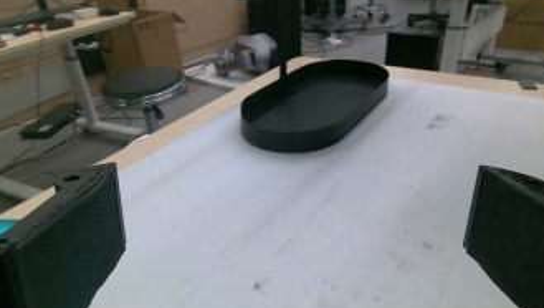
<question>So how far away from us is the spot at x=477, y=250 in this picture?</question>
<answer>Roughly 9.2 cm.</answer>
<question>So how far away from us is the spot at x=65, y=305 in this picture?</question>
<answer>Roughly 6.2 cm.</answer>
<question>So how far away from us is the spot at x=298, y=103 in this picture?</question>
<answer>Roughly 57.0 cm.</answer>
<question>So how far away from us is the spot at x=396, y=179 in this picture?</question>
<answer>Roughly 38.5 cm.</answer>
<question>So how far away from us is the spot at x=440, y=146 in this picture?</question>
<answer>Roughly 43.7 cm.</answer>
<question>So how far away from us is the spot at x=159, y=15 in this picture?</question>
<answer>Roughly 208.2 cm.</answer>
